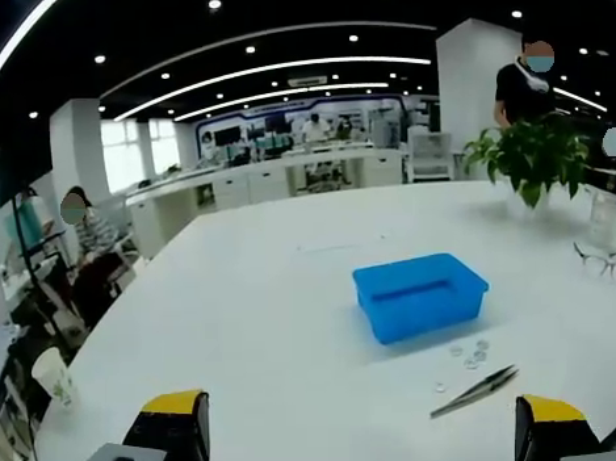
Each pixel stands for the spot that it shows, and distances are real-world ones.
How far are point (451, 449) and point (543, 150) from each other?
674mm

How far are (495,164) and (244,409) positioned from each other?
796 mm

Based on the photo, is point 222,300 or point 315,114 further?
point 315,114

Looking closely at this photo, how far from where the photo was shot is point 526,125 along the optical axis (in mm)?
551

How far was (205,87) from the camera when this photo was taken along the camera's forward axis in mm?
4919

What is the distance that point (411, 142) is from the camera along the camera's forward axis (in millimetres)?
2627

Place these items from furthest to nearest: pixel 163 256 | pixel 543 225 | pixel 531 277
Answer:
pixel 163 256
pixel 543 225
pixel 531 277

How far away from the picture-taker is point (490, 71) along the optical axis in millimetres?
2134

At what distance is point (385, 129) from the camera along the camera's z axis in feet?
10.427

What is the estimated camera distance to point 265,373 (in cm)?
30.7

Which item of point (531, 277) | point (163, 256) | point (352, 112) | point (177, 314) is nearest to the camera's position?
point (531, 277)

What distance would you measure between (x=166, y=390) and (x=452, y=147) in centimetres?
346.1

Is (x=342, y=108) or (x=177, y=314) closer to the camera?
(x=177, y=314)

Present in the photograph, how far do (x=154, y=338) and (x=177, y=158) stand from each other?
633.1 centimetres

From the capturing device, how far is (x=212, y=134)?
5.346 m

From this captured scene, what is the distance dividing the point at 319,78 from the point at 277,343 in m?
5.603

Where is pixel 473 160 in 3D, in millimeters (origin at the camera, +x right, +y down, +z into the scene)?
(446, -208, 656)

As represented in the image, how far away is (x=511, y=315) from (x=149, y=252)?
11.554ft

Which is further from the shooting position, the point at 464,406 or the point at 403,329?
the point at 403,329

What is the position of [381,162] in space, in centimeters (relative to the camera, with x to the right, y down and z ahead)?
(72.1, -70.5, 269.2)

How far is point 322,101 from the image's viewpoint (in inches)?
208.99

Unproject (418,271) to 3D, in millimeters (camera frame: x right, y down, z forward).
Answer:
(173, 63, 410)

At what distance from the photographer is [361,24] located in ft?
8.931
